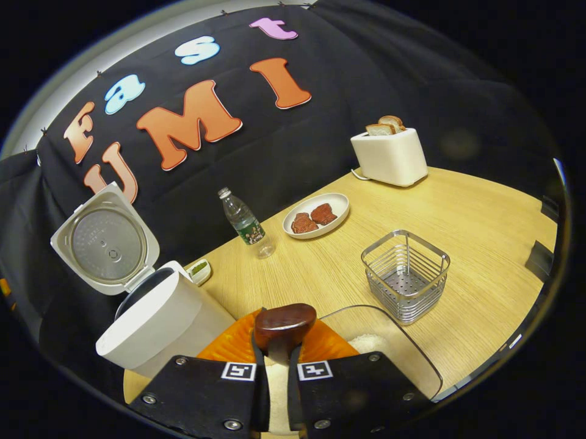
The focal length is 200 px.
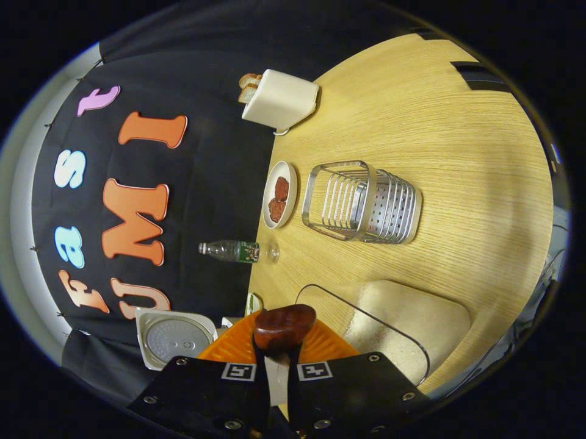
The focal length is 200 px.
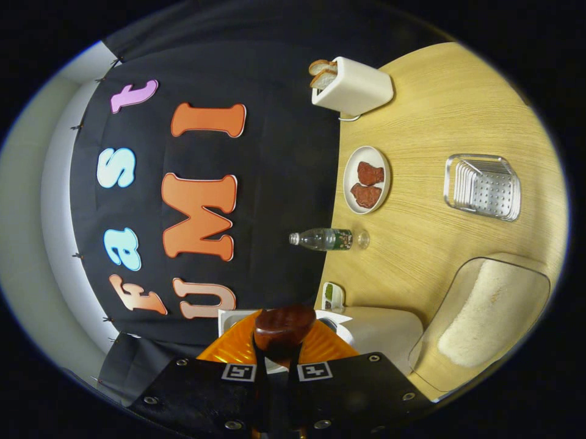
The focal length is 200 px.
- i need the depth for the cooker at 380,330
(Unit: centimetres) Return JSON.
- {"answer_cm": 22.5}
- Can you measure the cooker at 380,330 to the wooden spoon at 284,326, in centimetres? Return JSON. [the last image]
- {"answer_cm": 24.0}
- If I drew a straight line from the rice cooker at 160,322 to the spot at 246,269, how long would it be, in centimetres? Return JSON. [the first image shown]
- {"answer_cm": 35.8}
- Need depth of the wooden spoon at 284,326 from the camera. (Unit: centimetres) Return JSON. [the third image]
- {"answer_cm": 7.7}
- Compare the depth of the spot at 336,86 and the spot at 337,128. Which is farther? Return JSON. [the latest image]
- {"answer": "spot at 337,128"}
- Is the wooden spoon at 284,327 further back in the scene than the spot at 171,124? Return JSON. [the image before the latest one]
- {"answer": false}
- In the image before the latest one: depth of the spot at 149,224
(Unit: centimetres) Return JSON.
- {"answer_cm": 60.9}
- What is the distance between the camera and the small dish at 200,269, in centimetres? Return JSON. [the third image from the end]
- {"answer_cm": 59.0}
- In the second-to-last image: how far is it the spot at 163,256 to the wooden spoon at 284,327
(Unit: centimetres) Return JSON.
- {"answer_cm": 78.0}
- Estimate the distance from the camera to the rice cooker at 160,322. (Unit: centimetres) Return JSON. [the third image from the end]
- {"answer_cm": 13.2}
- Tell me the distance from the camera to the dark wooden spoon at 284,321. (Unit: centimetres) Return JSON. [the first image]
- {"answer_cm": 7.8}
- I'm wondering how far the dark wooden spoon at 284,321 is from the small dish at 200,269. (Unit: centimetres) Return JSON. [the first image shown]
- {"answer_cm": 61.4}
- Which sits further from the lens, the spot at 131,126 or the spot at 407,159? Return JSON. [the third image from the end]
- {"answer": "spot at 131,126"}
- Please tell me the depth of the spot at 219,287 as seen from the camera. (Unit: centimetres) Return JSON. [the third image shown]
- {"answer_cm": 77.5}
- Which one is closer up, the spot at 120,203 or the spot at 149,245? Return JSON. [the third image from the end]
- {"answer": "spot at 120,203"}
